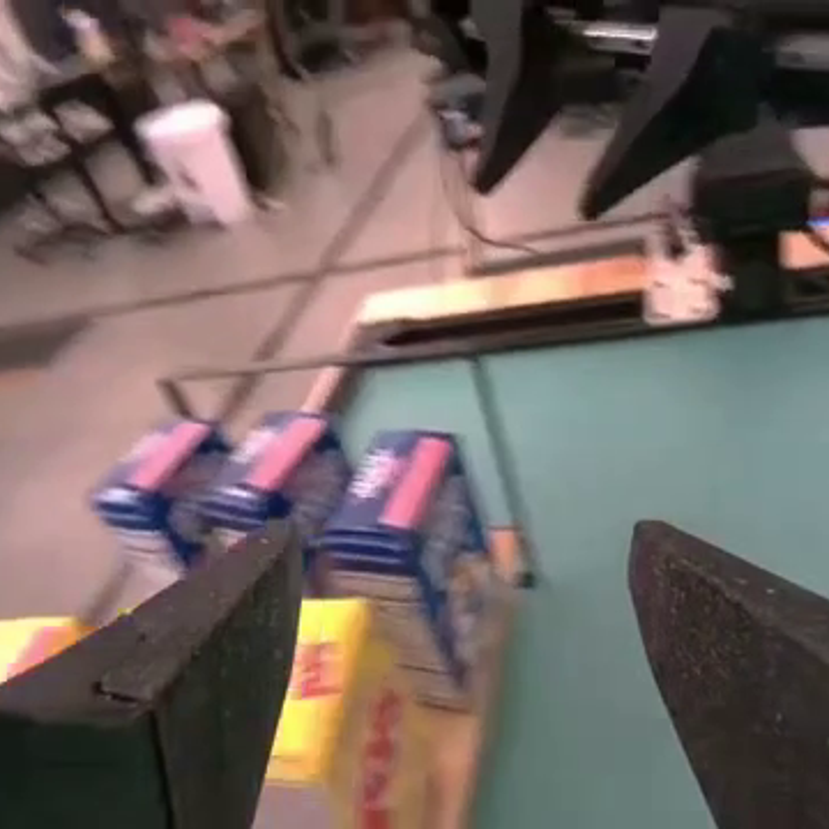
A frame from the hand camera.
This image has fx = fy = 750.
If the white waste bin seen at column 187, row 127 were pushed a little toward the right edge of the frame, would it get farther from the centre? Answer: no
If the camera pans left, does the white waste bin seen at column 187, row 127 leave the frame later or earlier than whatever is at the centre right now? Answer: later
